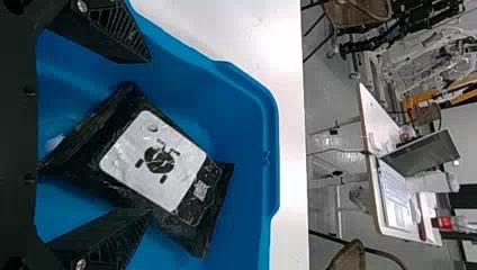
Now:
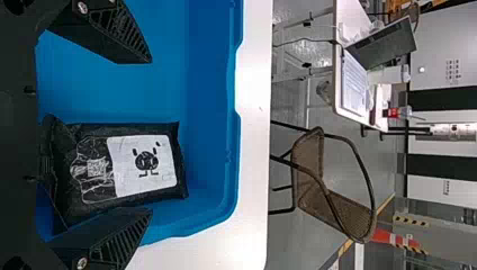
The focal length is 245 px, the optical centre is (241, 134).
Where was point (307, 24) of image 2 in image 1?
[334, 132]
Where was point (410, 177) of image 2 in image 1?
out of view
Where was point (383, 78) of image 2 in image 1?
[425, 186]
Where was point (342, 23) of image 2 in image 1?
[372, 132]
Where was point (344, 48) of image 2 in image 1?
[379, 158]
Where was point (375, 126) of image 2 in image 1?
[427, 241]
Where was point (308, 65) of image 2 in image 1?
[339, 173]
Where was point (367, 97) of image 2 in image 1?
[411, 207]
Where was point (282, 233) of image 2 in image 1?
out of view
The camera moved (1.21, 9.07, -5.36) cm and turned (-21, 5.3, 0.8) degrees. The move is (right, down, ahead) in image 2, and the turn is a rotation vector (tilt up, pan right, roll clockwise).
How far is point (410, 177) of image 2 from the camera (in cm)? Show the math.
Match in image 1: out of view, so can't triangulate
Depth ≈ 726.7 cm
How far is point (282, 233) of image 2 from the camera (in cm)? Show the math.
Match in image 1: out of view, so can't triangulate
Depth ≈ 206.7 cm
